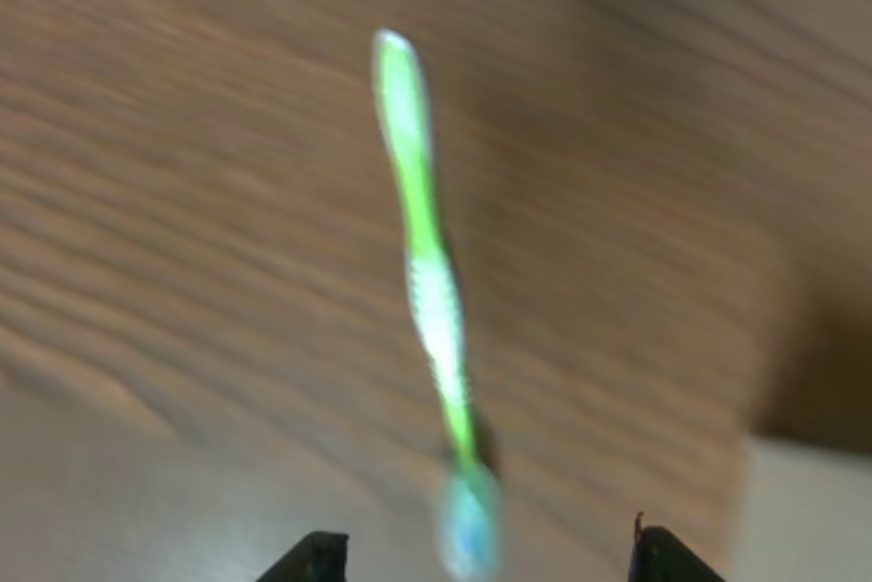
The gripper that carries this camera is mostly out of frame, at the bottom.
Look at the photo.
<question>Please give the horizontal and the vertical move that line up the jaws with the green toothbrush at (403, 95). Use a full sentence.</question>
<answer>The horizontal and vertical correction to target the green toothbrush is 0.025 metres left and 0.031 metres up.</answer>
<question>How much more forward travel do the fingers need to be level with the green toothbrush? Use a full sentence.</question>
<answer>Along the tool axis, the green toothbrush sits beyond the tool tip by 0.191 metres.</answer>
